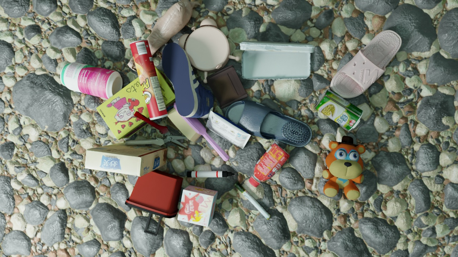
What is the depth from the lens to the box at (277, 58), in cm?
93.1
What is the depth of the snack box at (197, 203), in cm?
97.4
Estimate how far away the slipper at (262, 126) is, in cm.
94.7
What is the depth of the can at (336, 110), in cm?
92.9
